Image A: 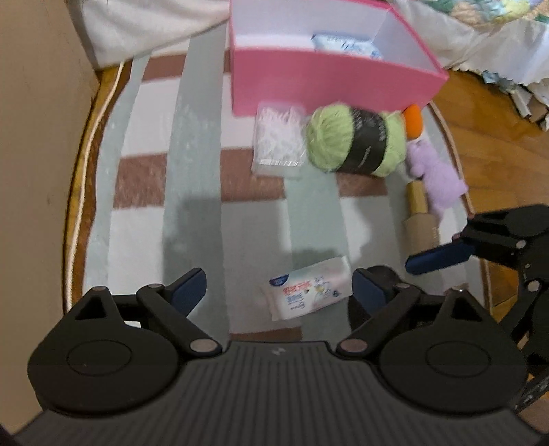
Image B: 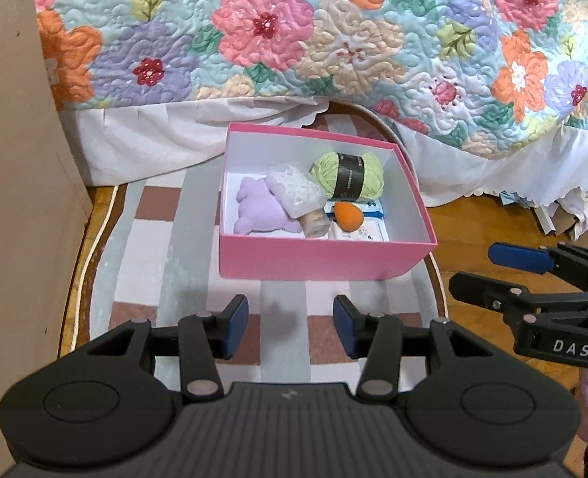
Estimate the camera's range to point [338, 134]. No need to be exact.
about 449 mm
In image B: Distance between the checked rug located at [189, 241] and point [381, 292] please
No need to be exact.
about 293 mm
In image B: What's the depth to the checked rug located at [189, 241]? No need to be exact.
about 410 mm
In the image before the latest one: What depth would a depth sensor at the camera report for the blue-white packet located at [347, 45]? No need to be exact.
about 372 mm
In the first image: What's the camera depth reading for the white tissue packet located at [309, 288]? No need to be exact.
about 231 mm
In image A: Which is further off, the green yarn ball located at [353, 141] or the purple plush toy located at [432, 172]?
the purple plush toy
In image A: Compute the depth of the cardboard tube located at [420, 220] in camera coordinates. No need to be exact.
about 265 mm
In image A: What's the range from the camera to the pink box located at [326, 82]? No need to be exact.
about 265 mm
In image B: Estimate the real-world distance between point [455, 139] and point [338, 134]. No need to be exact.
about 208 mm
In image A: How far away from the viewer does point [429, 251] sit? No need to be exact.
about 157 mm
